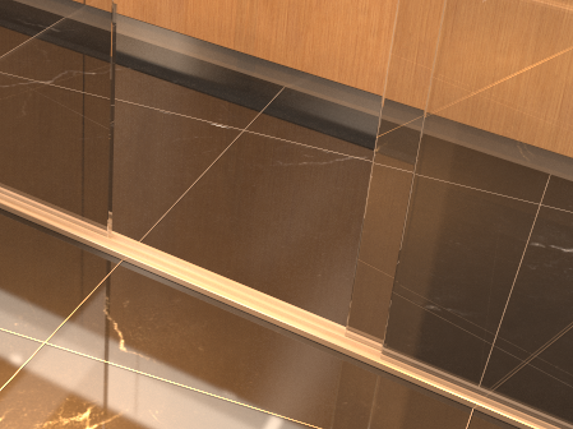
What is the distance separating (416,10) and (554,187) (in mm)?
461

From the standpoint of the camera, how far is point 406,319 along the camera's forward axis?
105 inches

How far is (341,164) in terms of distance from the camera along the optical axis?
144 inches

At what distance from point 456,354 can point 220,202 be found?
1.01m

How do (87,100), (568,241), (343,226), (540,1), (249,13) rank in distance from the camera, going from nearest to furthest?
(540,1) → (568,241) → (87,100) → (343,226) → (249,13)

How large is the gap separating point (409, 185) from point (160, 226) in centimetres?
92

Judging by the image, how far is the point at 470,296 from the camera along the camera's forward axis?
2541 mm

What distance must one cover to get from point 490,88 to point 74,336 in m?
1.15

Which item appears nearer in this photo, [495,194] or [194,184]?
[495,194]

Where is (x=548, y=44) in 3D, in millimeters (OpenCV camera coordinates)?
(506, -330, 2222)

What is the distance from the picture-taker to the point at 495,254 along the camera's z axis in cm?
247

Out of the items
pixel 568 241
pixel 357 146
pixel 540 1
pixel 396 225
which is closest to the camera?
pixel 540 1

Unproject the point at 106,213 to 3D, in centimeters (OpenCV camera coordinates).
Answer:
(-49, 0, 306)

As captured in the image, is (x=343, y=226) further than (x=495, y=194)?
Yes

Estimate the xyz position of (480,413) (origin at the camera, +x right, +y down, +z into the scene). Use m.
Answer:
(0.45, 0.46, 2.63)

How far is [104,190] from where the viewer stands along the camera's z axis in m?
3.03

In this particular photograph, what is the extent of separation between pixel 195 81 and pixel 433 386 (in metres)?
1.83

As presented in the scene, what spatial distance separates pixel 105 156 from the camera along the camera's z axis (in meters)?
2.98

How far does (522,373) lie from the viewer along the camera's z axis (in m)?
2.55

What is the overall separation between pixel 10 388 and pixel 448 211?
106 cm

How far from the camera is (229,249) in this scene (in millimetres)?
3140

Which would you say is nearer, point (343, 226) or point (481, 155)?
point (481, 155)

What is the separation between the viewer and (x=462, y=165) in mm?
2420
